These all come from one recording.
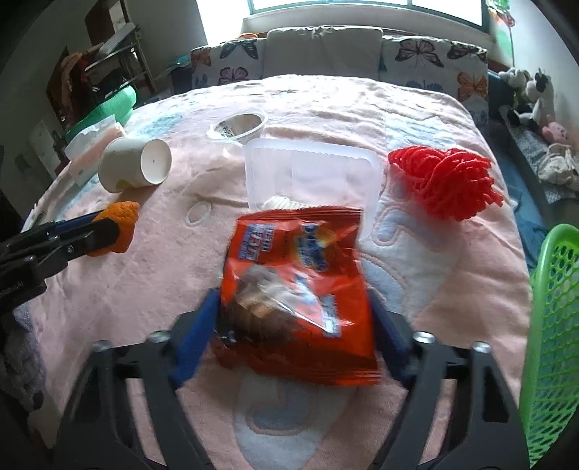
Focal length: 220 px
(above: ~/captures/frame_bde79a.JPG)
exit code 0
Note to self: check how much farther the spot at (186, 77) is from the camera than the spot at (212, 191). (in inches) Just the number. 36.4
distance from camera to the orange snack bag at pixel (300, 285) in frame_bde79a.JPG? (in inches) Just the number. 4.5
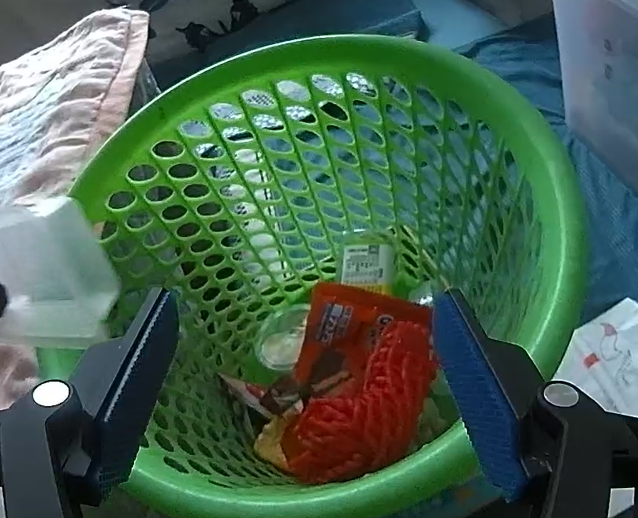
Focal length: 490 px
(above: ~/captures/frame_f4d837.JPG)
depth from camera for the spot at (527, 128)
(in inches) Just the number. 8.0
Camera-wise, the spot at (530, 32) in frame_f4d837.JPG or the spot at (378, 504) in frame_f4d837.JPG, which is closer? spot at (378, 504) in frame_f4d837.JPG
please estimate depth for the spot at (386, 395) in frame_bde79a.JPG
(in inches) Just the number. 3.3
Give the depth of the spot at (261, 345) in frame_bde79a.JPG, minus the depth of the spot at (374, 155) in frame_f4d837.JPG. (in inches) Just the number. -9.5
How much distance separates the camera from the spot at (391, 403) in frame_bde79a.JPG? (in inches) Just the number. 3.2
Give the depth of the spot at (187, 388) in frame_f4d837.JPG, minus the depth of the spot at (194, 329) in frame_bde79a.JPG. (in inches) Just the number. 8.7
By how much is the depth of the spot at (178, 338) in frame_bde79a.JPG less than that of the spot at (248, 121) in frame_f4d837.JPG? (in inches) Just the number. 9.5
